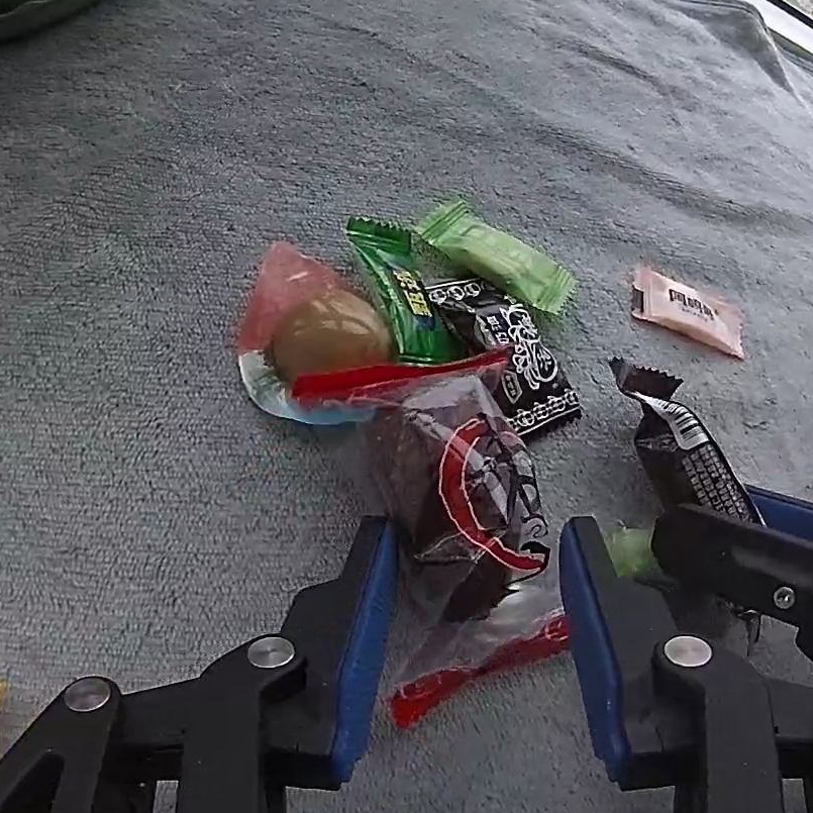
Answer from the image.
Operator: How far does the egg at (330, 334) extend at its longest?
Robot: 27 millimeters.
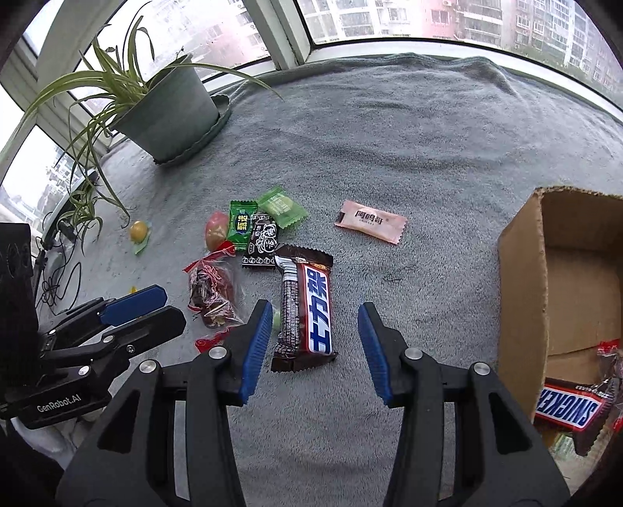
Operator: How far does the pink sachet at (386, 226) extend at its longest?
Robot: 48 millimeters.
